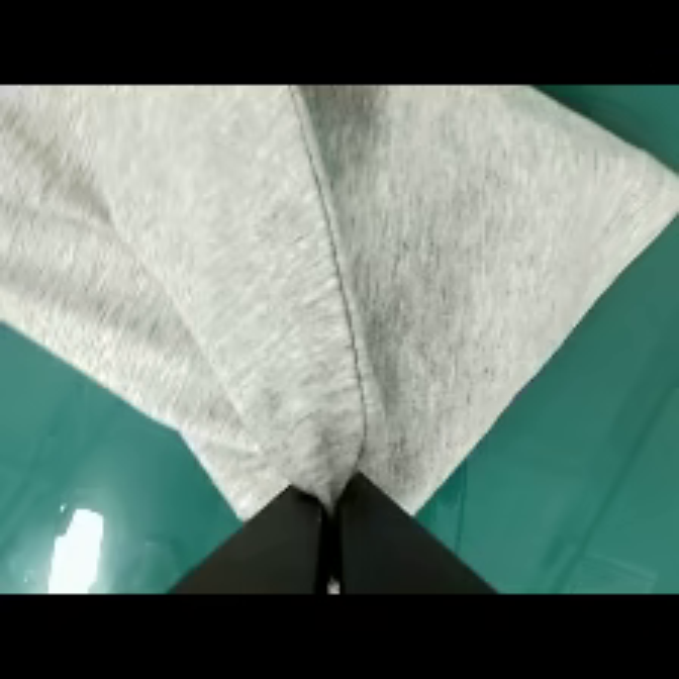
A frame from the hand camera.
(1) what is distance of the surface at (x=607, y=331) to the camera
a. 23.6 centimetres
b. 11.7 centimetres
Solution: a.
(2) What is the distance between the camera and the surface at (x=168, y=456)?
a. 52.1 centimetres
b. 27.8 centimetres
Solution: b.
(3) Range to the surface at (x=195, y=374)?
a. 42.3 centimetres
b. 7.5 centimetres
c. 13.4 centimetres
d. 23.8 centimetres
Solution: d.
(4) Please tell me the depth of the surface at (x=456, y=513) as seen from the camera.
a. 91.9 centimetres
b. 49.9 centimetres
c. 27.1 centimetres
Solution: c.
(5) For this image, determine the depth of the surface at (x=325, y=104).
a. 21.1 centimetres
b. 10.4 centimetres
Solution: a.
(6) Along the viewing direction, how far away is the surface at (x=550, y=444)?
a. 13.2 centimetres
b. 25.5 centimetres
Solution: b.
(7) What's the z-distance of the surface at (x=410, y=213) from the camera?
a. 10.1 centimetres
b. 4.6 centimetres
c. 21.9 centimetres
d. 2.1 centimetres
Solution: c.
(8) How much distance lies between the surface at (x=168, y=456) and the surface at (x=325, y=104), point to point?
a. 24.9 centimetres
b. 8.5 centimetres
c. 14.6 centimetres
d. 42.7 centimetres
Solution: c.
